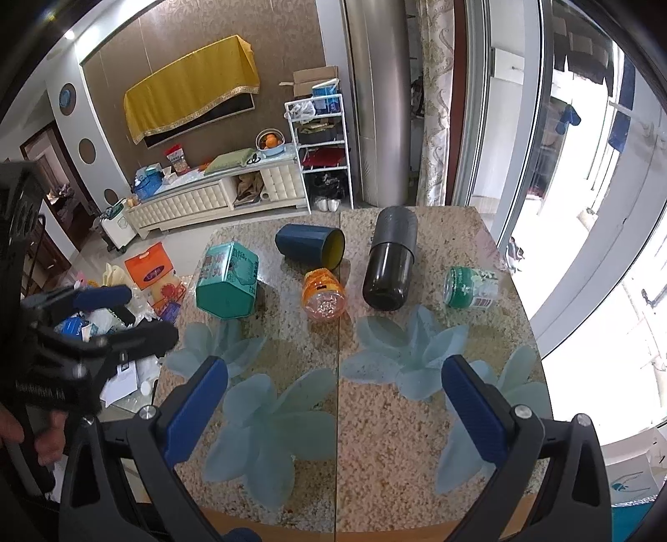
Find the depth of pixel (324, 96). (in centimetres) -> about 114.3 centimetres
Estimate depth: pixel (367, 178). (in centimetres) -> about 160.2 centimetres
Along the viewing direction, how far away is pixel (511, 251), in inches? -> about 44.8 inches
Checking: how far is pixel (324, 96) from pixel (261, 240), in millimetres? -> about 1119 millimetres
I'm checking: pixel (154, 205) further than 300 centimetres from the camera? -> no
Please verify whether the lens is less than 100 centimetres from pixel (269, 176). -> no
